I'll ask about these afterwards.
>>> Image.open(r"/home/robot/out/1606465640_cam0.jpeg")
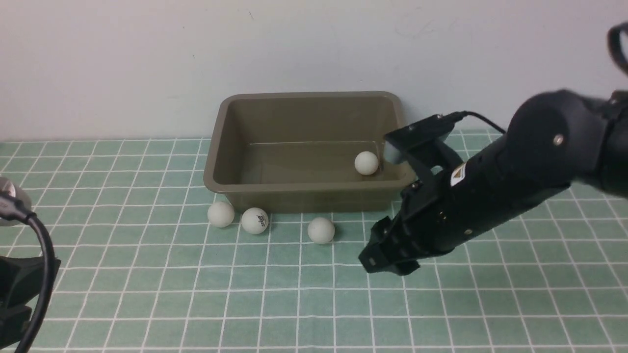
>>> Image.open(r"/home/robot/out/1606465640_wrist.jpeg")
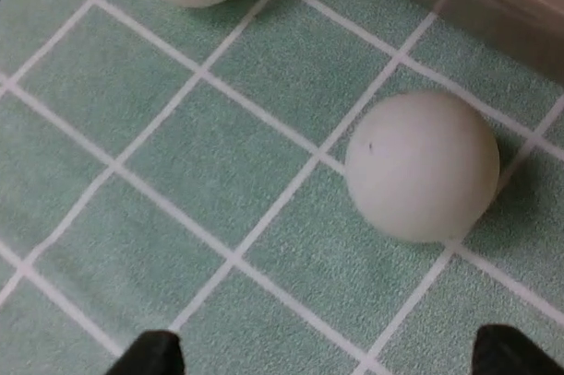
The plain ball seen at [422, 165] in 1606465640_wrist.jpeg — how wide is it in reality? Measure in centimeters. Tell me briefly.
Around 3.9 centimeters across.

